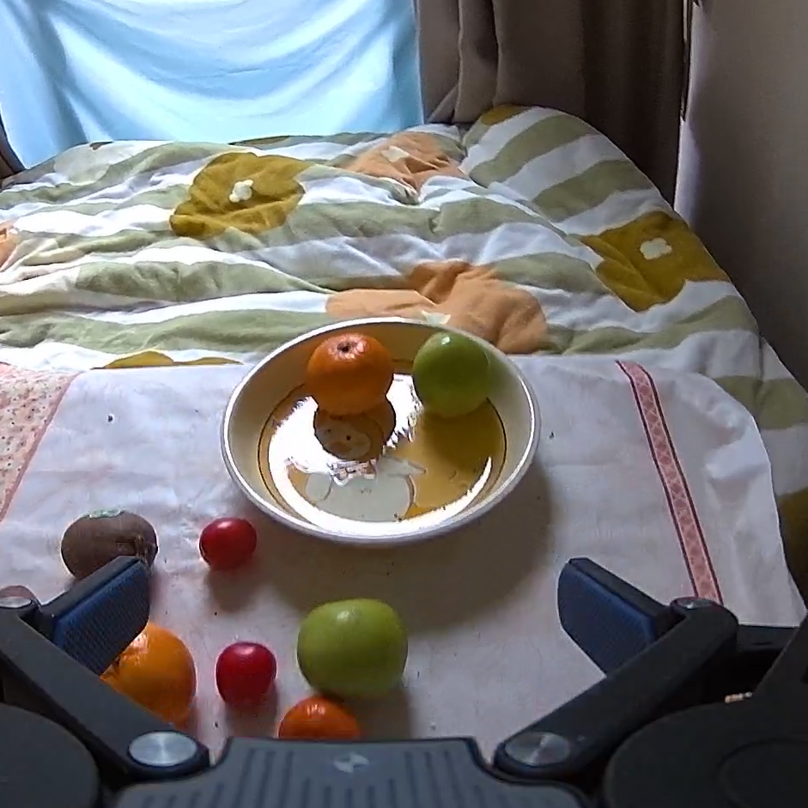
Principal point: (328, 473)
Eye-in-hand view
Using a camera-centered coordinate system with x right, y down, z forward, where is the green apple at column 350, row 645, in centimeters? (0.2, 10.6, 27.9)
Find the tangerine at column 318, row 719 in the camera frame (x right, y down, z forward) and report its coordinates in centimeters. (-1.3, 13.7, 26.4)
